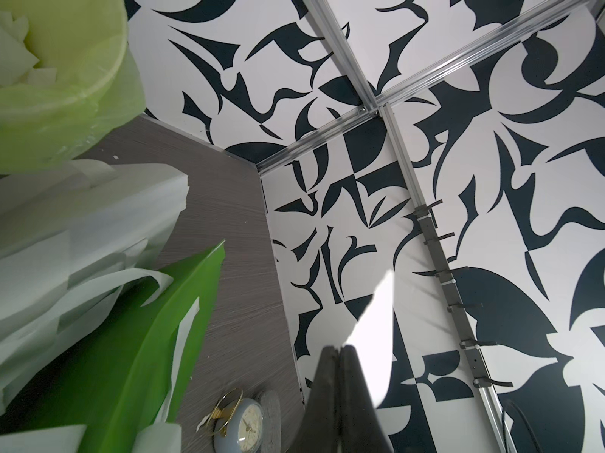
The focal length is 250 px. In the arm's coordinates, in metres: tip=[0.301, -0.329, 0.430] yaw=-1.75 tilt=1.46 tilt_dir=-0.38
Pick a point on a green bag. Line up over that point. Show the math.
Green bag: pixel (111, 385)
Going straight down, the gripper lands at: (72, 427)
Offset right in the picture ~ 0.013 m
Offset up in the picture ~ 0.026 m
Picture right, in the arm's axes = (cos(yaw), sin(yaw)) = (cos(-1.75), sin(-1.75)) = (-0.178, -0.984)
Picture up, in the arm's axes = (-sin(yaw), cos(yaw)) = (0.984, -0.178)
Move = offset right * picture right + offset up * picture up = 0.013 * (-0.178, -0.984) + 0.026 * (0.984, -0.178) = (0.023, -0.017) m
New position = tip + move = (0.301, -0.329) + (0.023, -0.017) = (0.324, -0.346) m
Distance to move = sqrt(0.023**2 + (-0.017)**2) = 0.029 m
Lined up already (within 0.02 m)? 0.029 >= 0.02, so no
